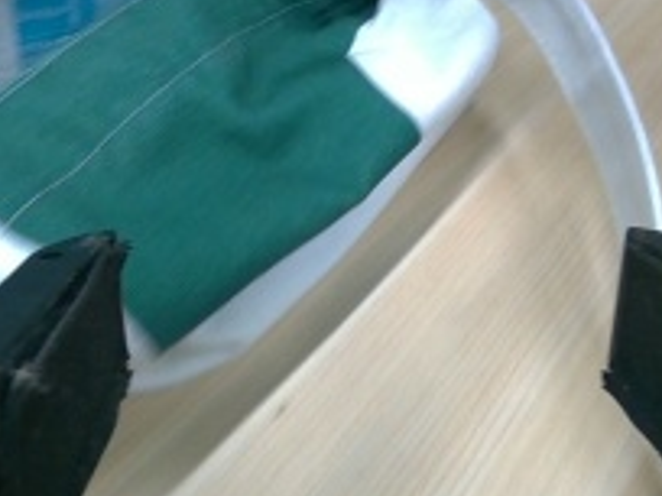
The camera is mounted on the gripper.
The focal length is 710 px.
Estimate the true distance between pixel (582, 384) and pixel (397, 351). Report lengths in mm. Format: JSON Answer: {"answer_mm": 53}
Between pixel (219, 270) and pixel (397, 351), what's closest to the camera? Format: JSON Answer: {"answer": "pixel (219, 270)"}
Say which is nearer to the lens: pixel (582, 384) or pixel (147, 458). Format: JSON Answer: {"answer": "pixel (147, 458)"}
Seen from the camera, which is farther off, pixel (4, 98) or pixel (287, 30)? Format: JSON Answer: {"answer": "pixel (287, 30)"}
distance from camera to pixel (426, 76)? Report lengths in mm. Format: JSON Answer: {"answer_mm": 218}
Report the point-to-point distance between pixel (287, 30) and pixel (4, 98). Report lengths in mm. Format: JSON Answer: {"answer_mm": 88}
